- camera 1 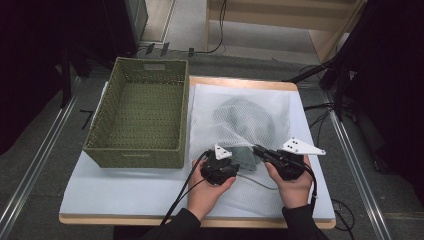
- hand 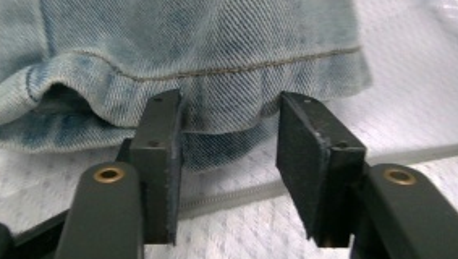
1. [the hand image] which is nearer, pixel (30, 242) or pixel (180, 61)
Pixel (30, 242), I think.
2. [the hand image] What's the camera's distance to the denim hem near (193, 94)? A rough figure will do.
The depth is 117 millimetres.
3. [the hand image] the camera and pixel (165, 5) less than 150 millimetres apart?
yes
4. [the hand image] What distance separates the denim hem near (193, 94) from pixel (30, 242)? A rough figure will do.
They're about 67 millimetres apart.
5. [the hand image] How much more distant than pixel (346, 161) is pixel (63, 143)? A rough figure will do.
Around 38 millimetres, I think.
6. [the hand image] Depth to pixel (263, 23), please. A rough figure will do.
115 millimetres, roughly.
